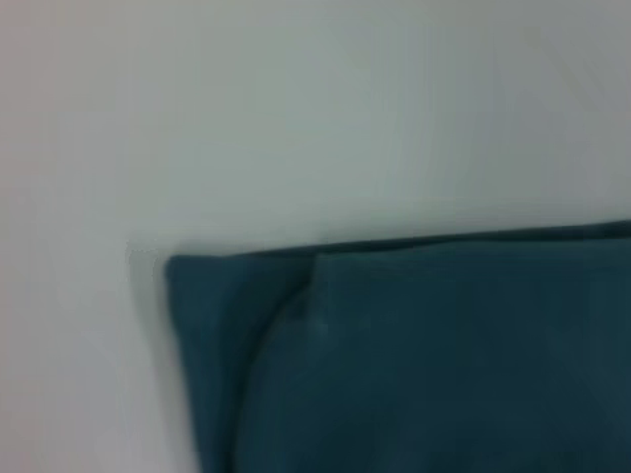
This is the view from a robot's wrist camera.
- excess range of point x=335, y=75 relative to point x=484, y=451 (cm): 4.7
- point x=525, y=408 vs point x=590, y=136 farther: point x=590, y=136
- depth at point x=540, y=363 (cm): 24.4
- depth to point x=400, y=255 (cm): 24.5
- point x=168, y=304 depth from viewpoint (cm): 23.1
